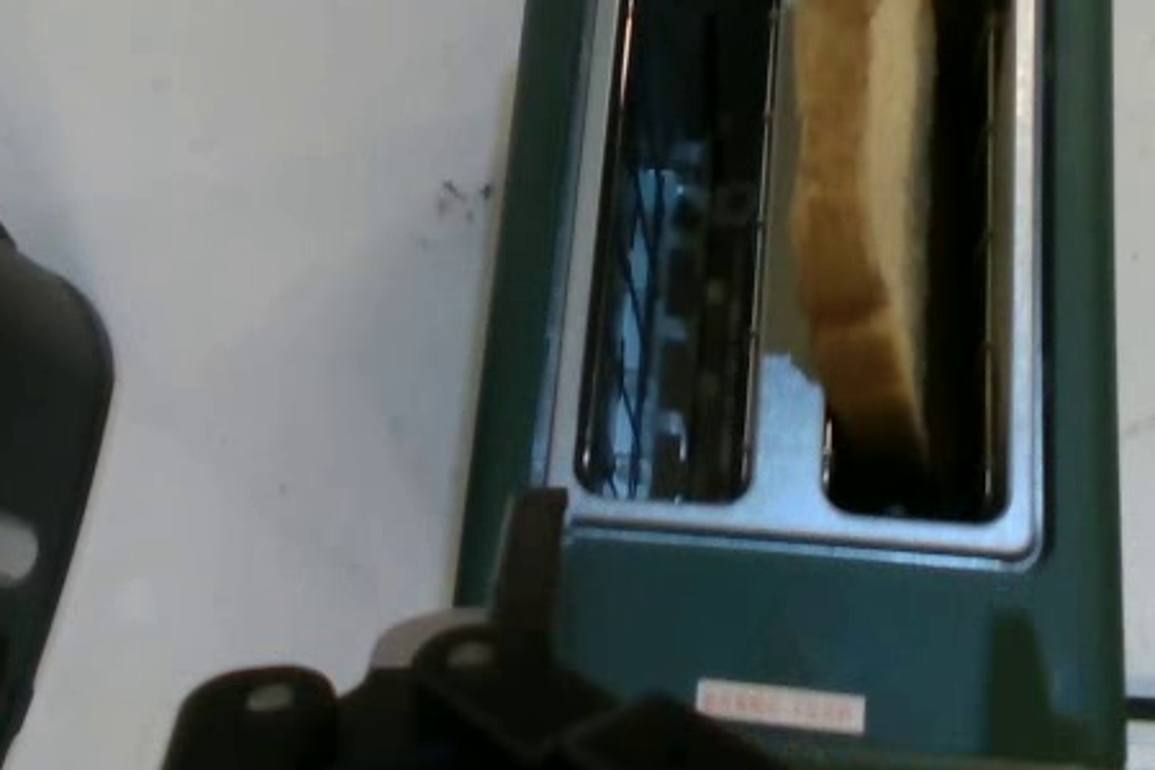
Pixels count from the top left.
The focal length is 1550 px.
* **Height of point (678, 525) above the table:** 16 cm.
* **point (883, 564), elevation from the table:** 16 cm.
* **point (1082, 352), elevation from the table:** 16 cm.
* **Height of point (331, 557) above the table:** 0 cm.
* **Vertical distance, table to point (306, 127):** 0 cm.
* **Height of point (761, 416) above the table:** 16 cm.
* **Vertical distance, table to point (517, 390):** 16 cm.
